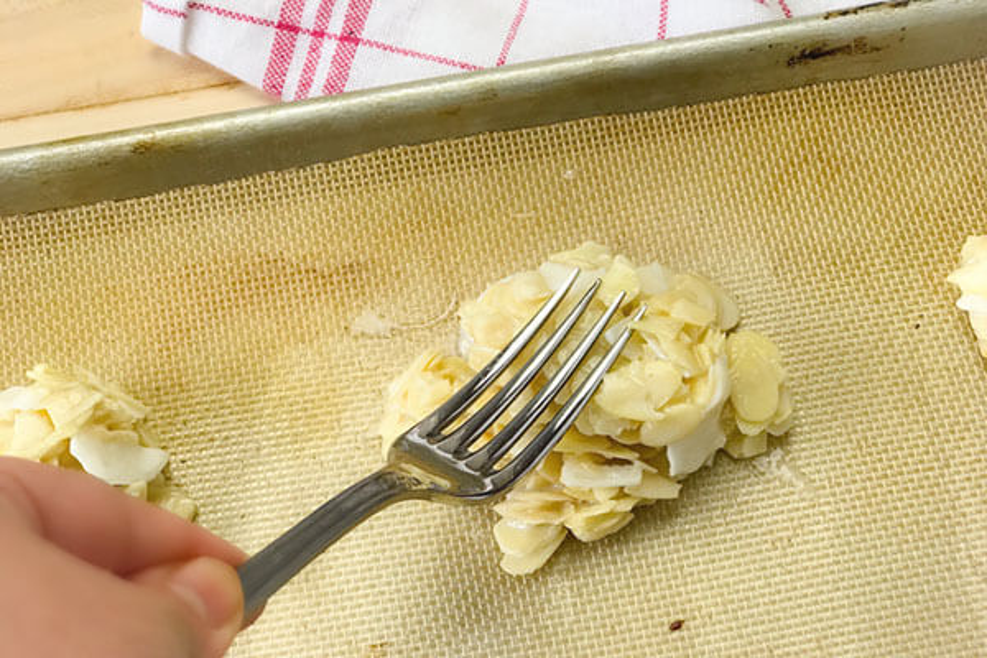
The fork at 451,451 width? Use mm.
Close to 22 millimeters.
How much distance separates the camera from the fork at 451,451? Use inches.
11.9 inches.
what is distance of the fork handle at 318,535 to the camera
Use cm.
About 28.0 centimeters.
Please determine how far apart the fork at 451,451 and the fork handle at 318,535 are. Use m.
Best guess: 0.036 meters.
